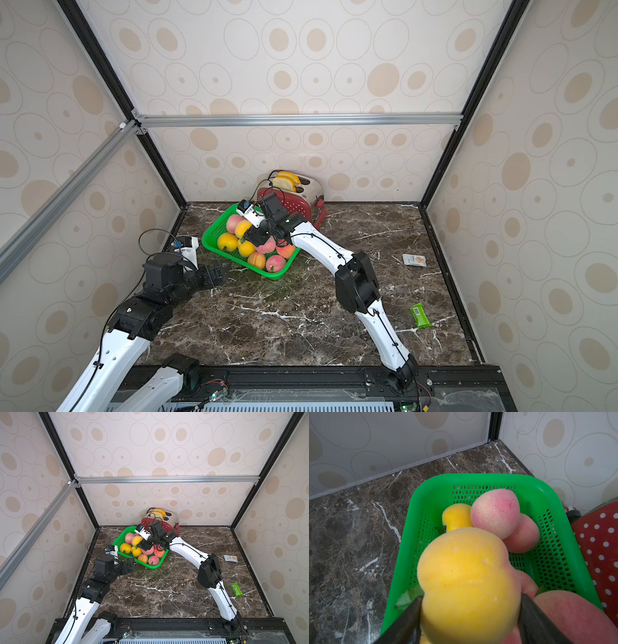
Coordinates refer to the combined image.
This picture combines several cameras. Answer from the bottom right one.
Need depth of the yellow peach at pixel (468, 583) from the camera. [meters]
around 0.074 m

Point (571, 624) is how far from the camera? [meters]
around 0.112 m

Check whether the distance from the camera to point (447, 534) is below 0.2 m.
yes

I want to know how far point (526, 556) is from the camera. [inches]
around 10.8 in

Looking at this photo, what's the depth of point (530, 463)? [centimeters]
around 40.8 cm

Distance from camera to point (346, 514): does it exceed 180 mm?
yes

